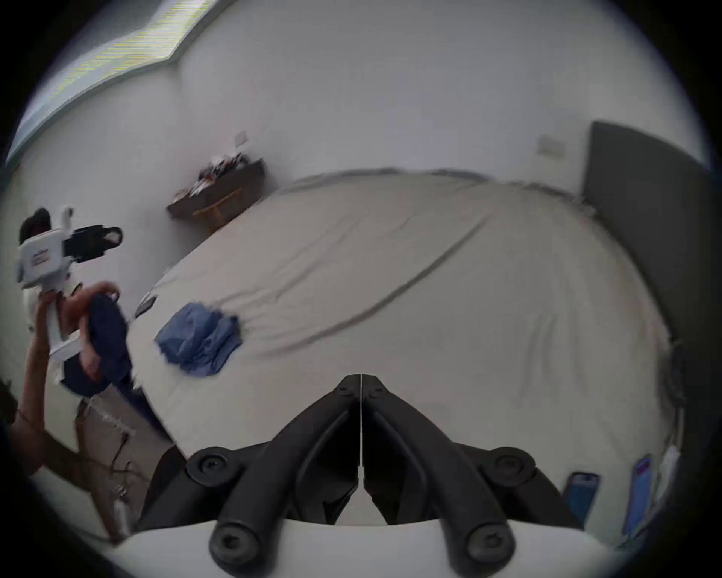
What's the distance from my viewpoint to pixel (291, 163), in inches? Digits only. 53.2
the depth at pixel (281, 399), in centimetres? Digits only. 30.0
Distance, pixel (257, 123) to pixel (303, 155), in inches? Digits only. 19.8
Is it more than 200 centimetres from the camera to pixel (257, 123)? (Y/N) N
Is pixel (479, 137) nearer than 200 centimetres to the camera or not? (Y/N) Y
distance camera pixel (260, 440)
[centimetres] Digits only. 25.1
